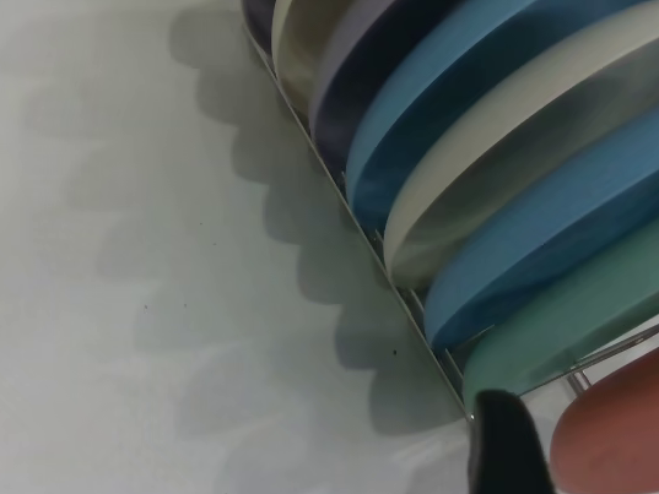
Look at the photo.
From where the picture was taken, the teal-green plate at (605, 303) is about 0.244m away.
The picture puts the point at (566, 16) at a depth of 0.252m.
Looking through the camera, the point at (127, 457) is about 0.294m away.
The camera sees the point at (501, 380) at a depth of 0.282m.
